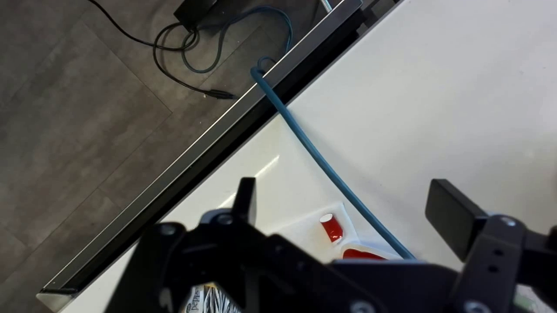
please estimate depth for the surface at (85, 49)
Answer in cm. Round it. Around 120cm.
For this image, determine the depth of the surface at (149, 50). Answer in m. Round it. Around 1.18m.
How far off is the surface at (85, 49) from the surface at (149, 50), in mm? Around 249mm.
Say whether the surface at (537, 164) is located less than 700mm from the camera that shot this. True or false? True.
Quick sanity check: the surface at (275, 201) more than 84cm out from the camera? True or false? False.
